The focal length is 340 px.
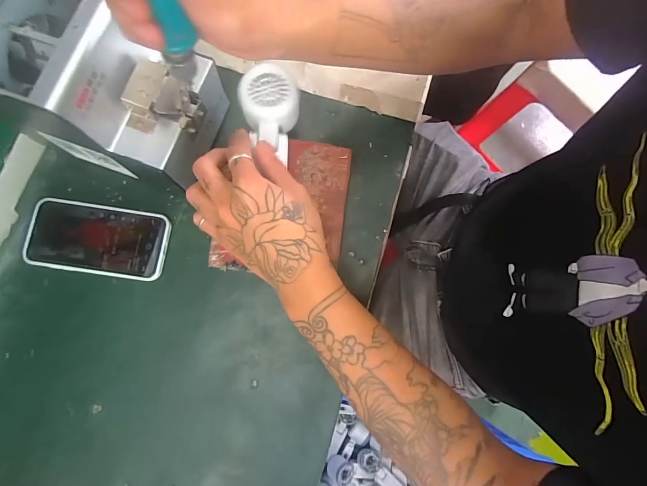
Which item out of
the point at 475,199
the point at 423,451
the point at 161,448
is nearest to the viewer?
the point at 423,451

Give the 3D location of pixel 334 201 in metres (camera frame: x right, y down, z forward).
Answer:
(0.011, -0.043, 0.356)

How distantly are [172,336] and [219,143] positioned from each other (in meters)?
0.229

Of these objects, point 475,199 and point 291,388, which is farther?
point 475,199

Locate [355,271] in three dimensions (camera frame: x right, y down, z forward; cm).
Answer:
(3.6, 3.2, 38.3)

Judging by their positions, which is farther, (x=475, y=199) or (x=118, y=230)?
(x=475, y=199)

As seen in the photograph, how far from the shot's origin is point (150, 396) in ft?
1.195

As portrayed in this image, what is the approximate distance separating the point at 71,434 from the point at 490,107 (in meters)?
1.033

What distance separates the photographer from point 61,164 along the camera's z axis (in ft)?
1.306

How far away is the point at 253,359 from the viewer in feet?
1.213

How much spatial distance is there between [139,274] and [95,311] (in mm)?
67

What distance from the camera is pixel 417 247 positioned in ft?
1.674

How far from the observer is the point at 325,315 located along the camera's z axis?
0.274m

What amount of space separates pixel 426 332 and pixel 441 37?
0.374m

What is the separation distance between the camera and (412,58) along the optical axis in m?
0.305

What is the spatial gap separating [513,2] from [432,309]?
365 millimetres

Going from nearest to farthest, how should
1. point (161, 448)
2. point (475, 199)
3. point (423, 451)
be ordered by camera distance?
point (423, 451) → point (161, 448) → point (475, 199)

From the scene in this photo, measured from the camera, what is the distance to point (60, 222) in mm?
377

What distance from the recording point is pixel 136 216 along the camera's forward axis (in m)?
0.381

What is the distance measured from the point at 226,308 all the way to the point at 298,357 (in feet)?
0.308

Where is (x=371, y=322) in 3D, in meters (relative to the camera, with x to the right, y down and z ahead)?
(0.040, 0.067, 0.289)

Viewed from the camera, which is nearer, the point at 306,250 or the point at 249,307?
the point at 306,250

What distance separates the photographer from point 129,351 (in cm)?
37.3
